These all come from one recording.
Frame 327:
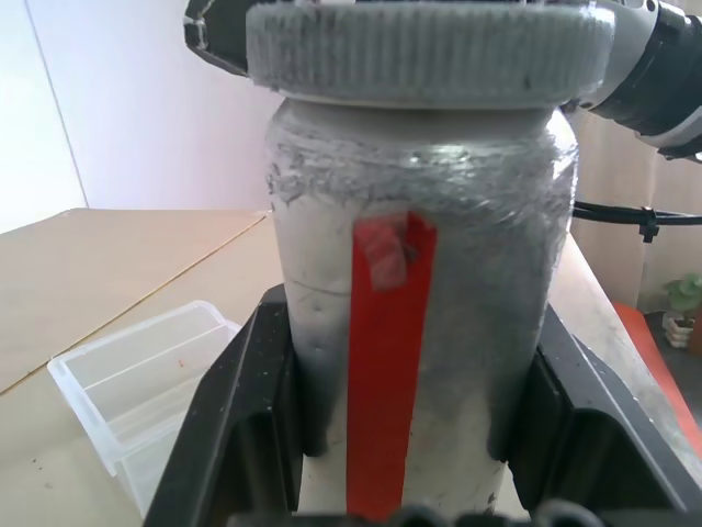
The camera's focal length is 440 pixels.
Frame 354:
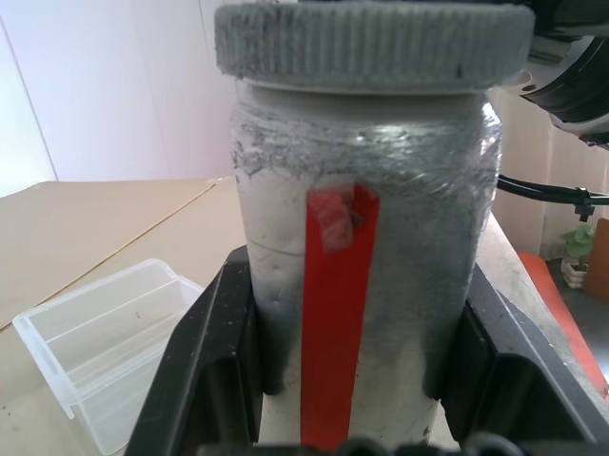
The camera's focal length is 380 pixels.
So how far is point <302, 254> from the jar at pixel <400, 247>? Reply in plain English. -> approx 15 mm
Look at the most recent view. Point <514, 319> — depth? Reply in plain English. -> 65 mm.
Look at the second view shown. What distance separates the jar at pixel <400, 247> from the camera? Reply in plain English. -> Its depth is about 57 mm.
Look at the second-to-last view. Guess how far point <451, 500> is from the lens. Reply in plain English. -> That's 73 mm.
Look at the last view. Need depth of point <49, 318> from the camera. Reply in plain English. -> It's 230 mm away.
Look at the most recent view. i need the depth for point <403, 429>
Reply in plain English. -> Around 75 mm.
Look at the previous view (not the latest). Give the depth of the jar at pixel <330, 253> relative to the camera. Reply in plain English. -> Close to 58 mm.
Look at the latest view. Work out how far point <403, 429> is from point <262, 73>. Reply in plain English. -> Estimated: 71 mm.
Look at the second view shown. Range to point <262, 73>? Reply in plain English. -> Around 55 mm.
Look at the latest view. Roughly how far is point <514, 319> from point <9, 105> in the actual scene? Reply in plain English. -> It comes to 958 mm.
